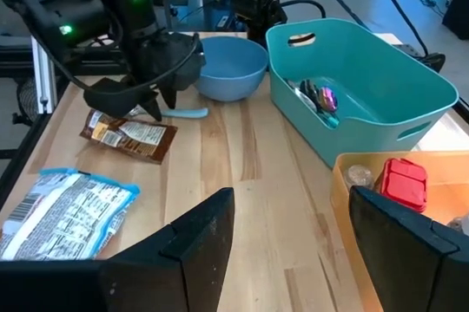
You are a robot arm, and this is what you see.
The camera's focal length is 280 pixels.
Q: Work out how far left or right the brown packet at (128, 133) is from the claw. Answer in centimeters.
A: 22.0 cm to the left
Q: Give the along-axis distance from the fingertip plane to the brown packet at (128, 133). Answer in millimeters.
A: 299 mm
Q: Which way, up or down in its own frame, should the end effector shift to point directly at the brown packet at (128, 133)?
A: down
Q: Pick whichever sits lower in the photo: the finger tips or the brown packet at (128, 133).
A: the finger tips
